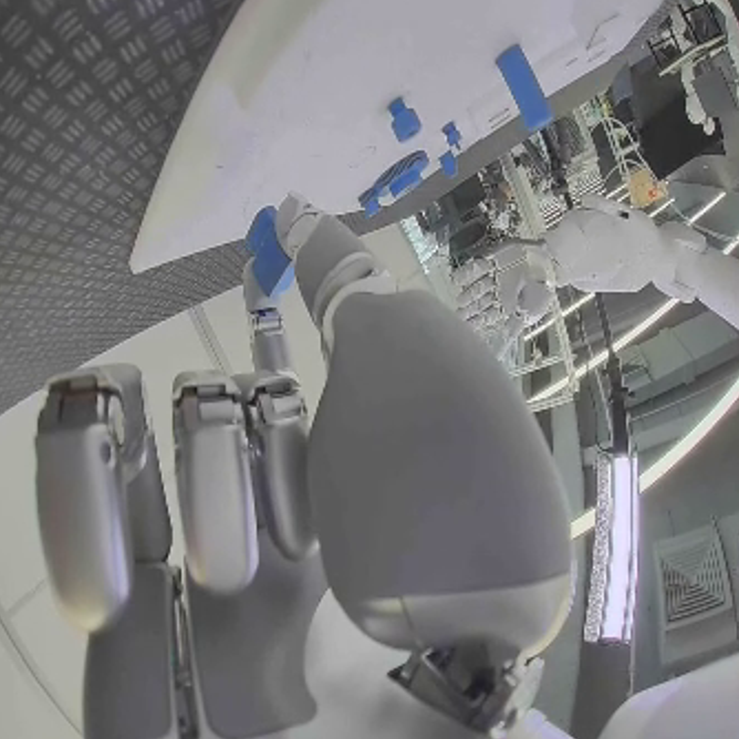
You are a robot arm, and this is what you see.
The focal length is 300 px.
Operator: What depth does the camera see the spot at (173, 155) at? (Unit: cm) Tell me briefly.
Robot: The camera depth at the spot at (173, 155) is 8.3 centimeters.
Operator: What is the depth value of the spot at (463, 32)? (Unit: cm) Answer in a sentence.
Robot: The camera sees the spot at (463, 32) at a depth of 8.6 centimeters.
Operator: From the camera, how far is the spot at (122, 109)? (Unit: cm) Tell me briefly.
Robot: The depth of the spot at (122, 109) is 5.4 centimeters.
Operator: So is the spot at (153, 251) further from the camera than 10 centimeters, would you say?
Robot: yes
Operator: Distance from camera: which is greater, the spot at (569, 63) or the spot at (217, 43)? Answer in a sentence.
Robot: Of the spot at (569, 63) and the spot at (217, 43), the one with the larger depth is the spot at (569, 63).
Operator: What distance is there between the spot at (153, 251) and the spot at (569, 63)? (Unit: cm) Answer in a sentence.
Robot: The vector from the spot at (153, 251) to the spot at (569, 63) has a length of 34.7 centimeters.
